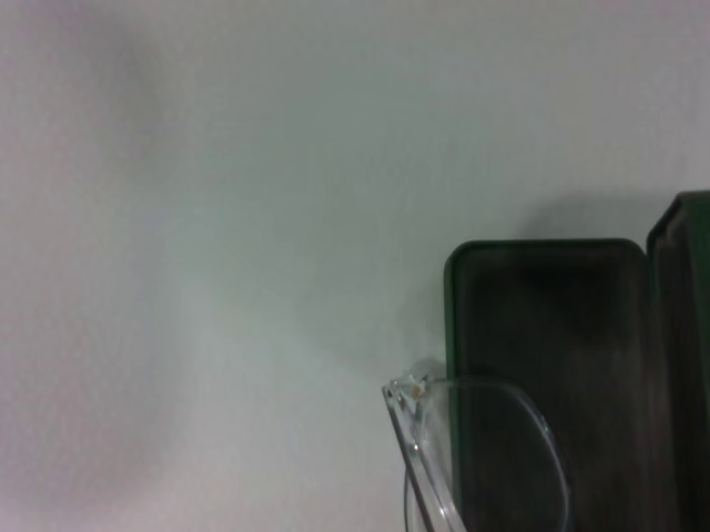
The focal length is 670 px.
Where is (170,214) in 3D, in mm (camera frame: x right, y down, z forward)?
(-63, -17, 219)

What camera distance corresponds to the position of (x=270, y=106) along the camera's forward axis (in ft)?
0.742

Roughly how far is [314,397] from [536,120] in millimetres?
120

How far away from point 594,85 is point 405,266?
3.61 inches

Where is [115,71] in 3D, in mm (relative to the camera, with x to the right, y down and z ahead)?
(-82, -65, 224)

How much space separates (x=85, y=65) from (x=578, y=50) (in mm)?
167

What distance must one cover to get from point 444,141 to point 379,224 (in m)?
0.036

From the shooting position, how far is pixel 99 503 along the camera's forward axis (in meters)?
0.208

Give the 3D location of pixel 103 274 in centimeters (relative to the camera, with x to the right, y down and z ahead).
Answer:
(-8.2, 0.2, 21.5)

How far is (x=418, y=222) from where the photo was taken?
0.224 metres

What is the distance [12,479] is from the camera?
20.7cm

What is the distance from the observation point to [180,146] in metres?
0.222

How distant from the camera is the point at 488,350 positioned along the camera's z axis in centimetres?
20.9

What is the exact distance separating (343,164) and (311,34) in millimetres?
47

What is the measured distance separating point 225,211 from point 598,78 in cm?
13.6

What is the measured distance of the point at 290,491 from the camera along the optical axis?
212mm

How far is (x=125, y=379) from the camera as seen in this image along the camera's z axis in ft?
0.695

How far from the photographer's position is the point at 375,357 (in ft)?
0.714
